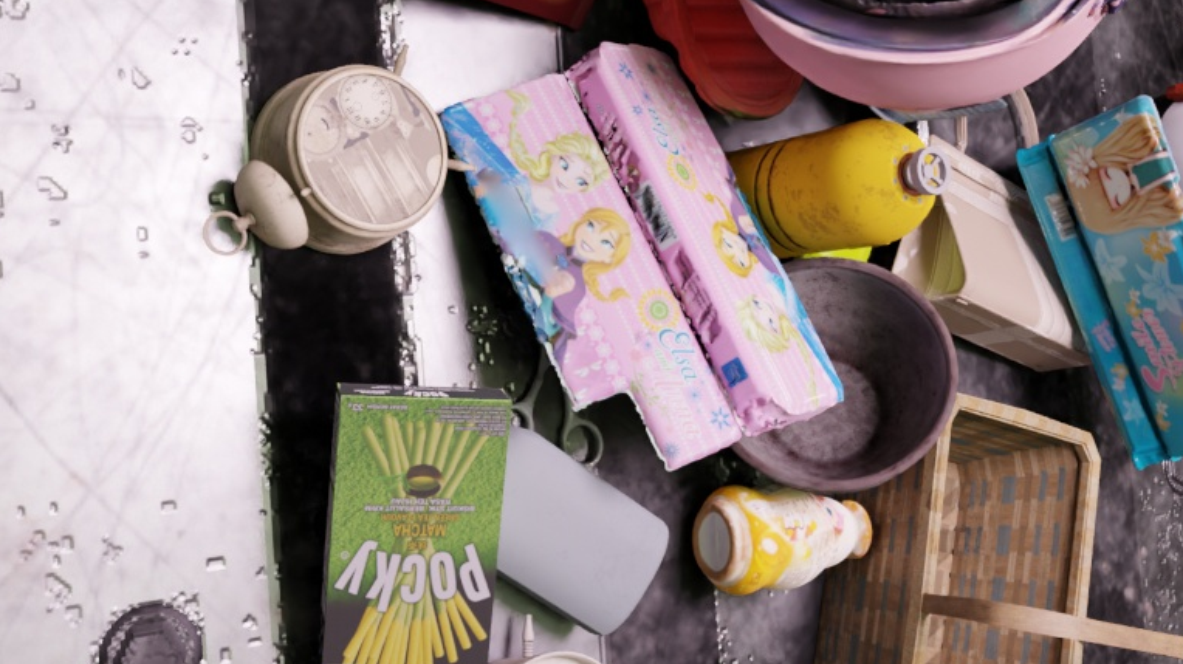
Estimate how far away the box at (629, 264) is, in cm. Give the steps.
Edge pixels: (540, 76), (726, 448)
Actual size ≈ 22.1 cm
Apparent size = √((726 − 540)² + (448 − 76)²) = 416 px
Focal length ≈ 1420 px
Distance = focal length × actual size ÷ apparent size = 1420 × 22.1 ÷ 416 = 75.4 cm
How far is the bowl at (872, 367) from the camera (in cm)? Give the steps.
Edge pixels: (884, 269), (821, 494)
Actual size ≈ 13.8 cm
Apparent size = √((884 − 821)² + (494 − 269)²) = 234 px
Distance = focal length × actual size ÷ apparent size = 1420 × 13.8 ÷ 234 = 83.7 cm
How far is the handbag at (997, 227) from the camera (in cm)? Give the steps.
Edge pixels: (942, 121), (1038, 371)
Actual size ≈ 18.2 cm
Apparent size = √((1038 − 942)² + (371 − 121)²) = 268 px
Distance = focal length × actual size ÷ apparent size = 1420 × 18.2 ÷ 268 = 96.4 cm
